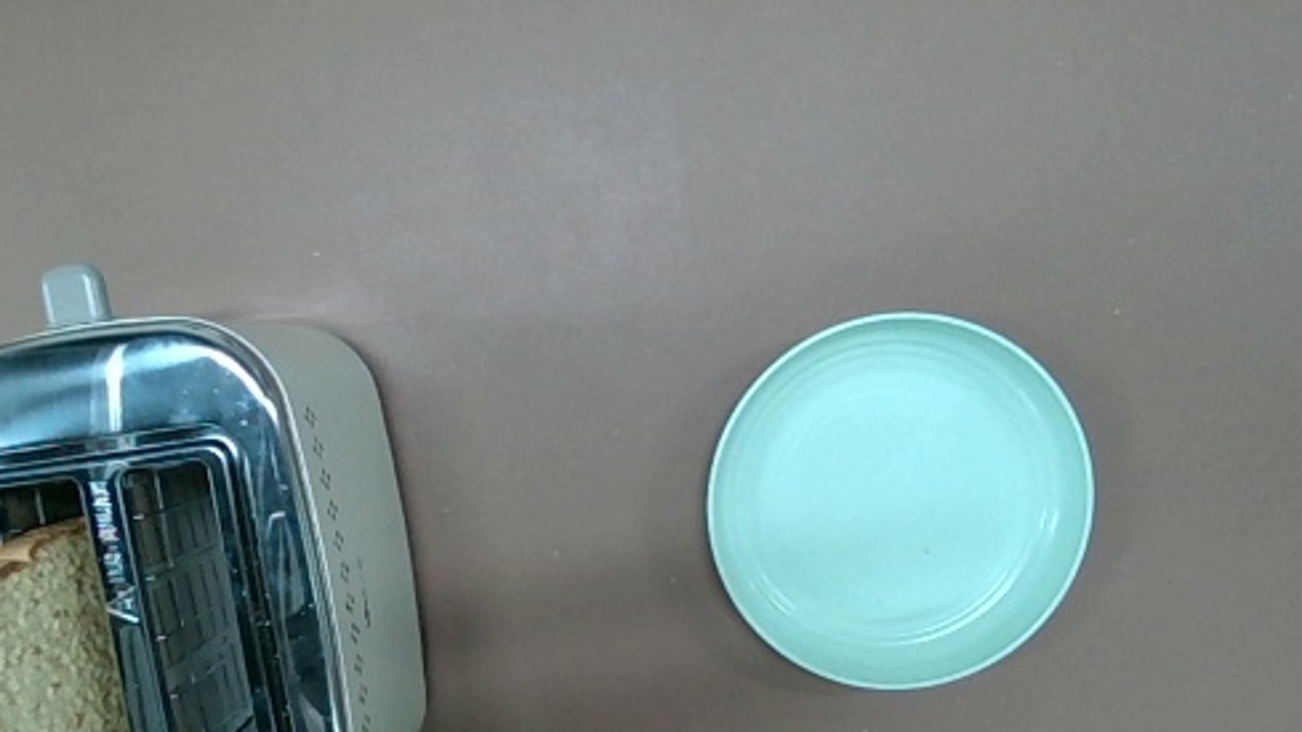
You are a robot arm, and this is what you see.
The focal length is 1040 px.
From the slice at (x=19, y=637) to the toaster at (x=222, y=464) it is 4 inches.
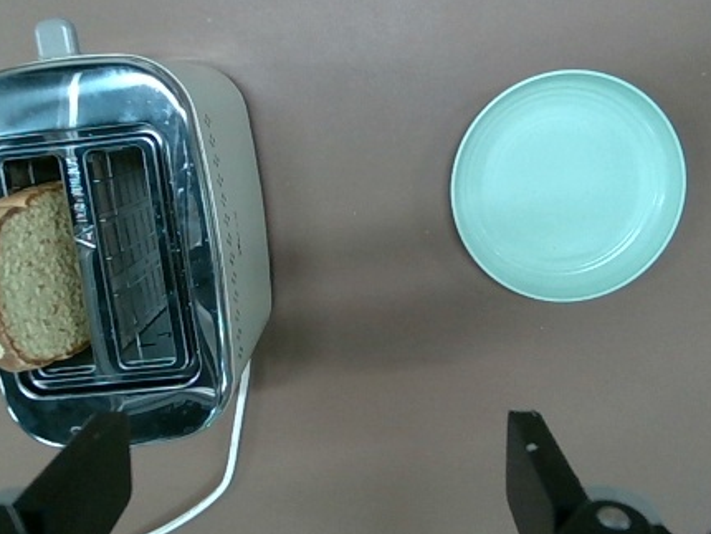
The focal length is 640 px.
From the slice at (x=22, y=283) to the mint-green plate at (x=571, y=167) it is 17 inches.
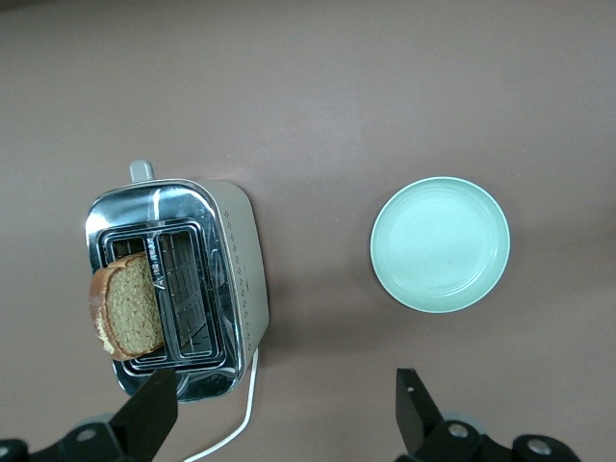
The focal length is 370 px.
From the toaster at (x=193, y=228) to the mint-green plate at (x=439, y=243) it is 14 inches.
